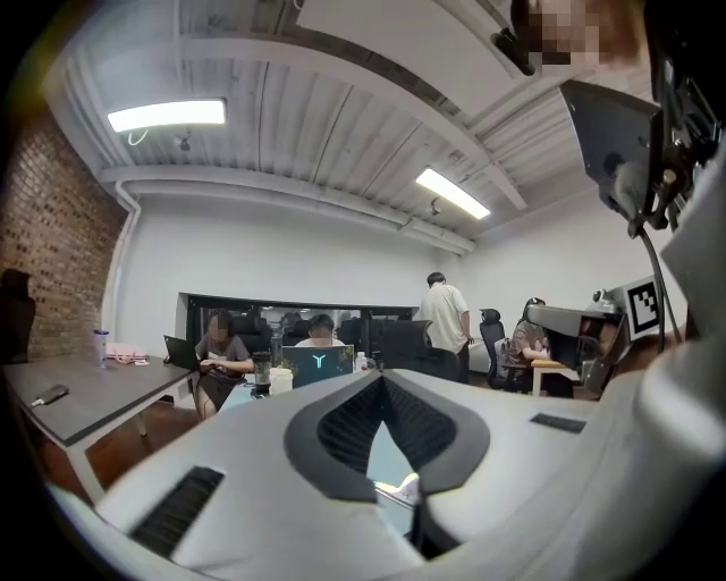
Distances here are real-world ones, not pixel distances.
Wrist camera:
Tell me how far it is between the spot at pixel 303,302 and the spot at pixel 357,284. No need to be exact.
3 feet
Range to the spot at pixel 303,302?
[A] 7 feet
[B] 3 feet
A
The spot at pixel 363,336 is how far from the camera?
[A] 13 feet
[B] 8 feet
B
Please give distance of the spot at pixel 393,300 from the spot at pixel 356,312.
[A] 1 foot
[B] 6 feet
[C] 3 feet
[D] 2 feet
D
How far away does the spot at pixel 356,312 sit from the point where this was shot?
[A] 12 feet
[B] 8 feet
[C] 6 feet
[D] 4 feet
B
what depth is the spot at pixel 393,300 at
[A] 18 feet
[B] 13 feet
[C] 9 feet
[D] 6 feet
C
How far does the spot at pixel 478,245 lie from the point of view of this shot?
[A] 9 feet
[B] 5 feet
A
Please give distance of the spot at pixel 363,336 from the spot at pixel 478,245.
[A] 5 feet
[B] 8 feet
B
